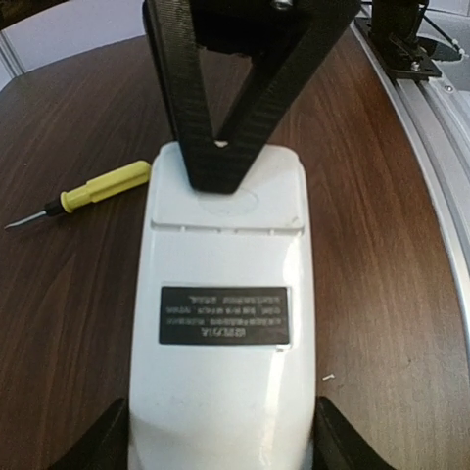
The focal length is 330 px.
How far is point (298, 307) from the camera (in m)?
0.092
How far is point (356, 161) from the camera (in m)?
0.239
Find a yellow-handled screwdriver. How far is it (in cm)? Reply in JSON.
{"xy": [132, 175], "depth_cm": 25.9}
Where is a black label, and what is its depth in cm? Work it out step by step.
Position in the image: (198, 315)
Opposite edges: (161, 316), (288, 316)
Apparent span = 288 − 161 = 127 px
Actual span ≈ 3.6 cm
Depth = focal length × actual span / apparent span = 330 × 3.6 / 127 = 9.4 cm
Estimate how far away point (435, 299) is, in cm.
16.6
